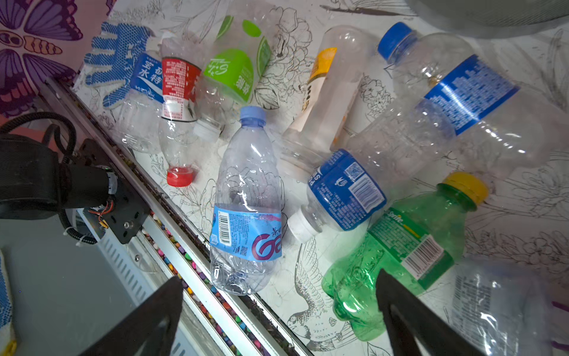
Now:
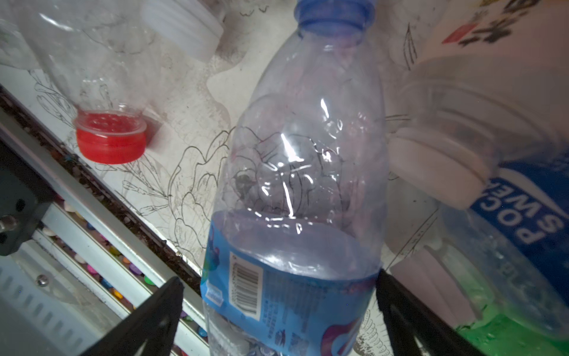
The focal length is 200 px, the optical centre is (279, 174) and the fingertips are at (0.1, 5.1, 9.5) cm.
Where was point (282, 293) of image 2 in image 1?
[237, 226]
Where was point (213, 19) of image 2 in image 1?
[215, 129]
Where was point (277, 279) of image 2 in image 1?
[234, 217]
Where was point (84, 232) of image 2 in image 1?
[161, 229]
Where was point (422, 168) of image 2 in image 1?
[288, 170]
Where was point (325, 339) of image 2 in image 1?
[254, 243]
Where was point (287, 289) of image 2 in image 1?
[238, 222]
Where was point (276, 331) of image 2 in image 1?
[236, 248]
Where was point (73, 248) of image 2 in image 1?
[153, 240]
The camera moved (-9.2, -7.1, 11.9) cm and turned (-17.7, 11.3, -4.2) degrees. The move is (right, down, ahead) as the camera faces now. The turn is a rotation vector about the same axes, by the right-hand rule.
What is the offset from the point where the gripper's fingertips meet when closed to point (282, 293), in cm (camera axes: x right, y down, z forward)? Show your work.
In image 1: (237, 226)
Lens distortion: small
Corrected for the turn = (237, 226) rotated by (17.7, -11.3, 4.2) degrees = (194, 159)
Parallax in y = 159 - 293 = -134 px
Pixels from centre = 159 - 174 = -15 px
Depth = (focal length * move down - pixels from centre * move ahead) / parallax = (200 * (-7.1) - (-15) * 11.9) / (-134) = (-1420 - (-178.5)) / (-134) = -1241.5 / (-134) = 9.3 cm
Right of the camera: about 0.1 cm
Down from the camera: about 5.1 cm
From the fingertips = (right, down, depth) - fingertips = (0.1, 5.1, 9.3) - (0.1, 5.1, 9.5) = (0.0, 0.0, -0.2) cm
Would the fingertips close on that exact spot? yes
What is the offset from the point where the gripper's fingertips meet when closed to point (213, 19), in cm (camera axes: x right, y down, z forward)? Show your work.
In image 1: (215, 129)
Lens distortion: small
Corrected for the turn = (215, 129) rotated by (17.7, -11.3, 4.2) degrees = (161, 40)
Parallax in x = 161 - 213 = -52 px
Pixels from centre = 161 - 279 = -118 px
Depth = (focal length * move right - pixels from centre * move ahead) / parallax = (200 * (-9.2) - (-118) * 11.9) / (-52) = (-1840 - (-1404.2)) / (-52) = -435.8 / (-52) = 8.4 cm
Right of the camera: about -2.8 cm
Down from the camera: about -6.1 cm
From the fingertips = (right, down, depth) - fingertips = (-2.8, -6.1, 8.4) - (0.1, 5.1, 9.5) = (-2.9, -11.2, -1.1) cm
Would the fingertips close on that exact spot? no
